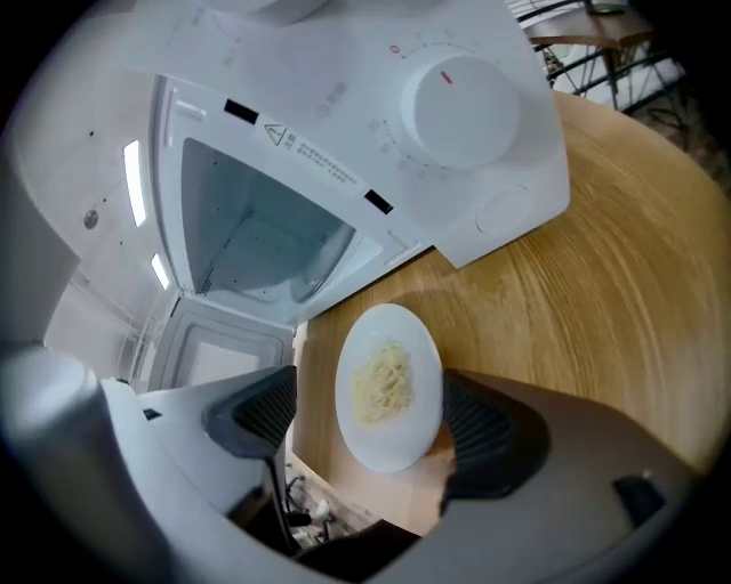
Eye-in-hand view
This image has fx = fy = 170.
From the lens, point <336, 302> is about 245 mm away.
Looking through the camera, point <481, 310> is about 115 mm away.
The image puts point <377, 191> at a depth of 78 mm.
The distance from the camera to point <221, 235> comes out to 282 mm.
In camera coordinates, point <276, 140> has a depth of 75 mm.
